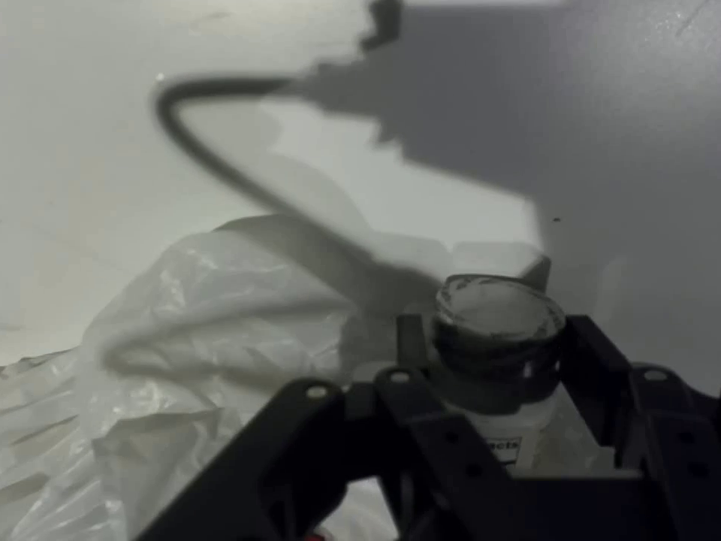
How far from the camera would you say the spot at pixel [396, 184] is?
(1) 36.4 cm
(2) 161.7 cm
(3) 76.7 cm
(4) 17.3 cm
4
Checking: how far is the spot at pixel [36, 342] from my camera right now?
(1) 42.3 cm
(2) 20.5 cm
2
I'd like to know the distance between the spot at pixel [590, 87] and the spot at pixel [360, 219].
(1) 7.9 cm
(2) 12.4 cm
1
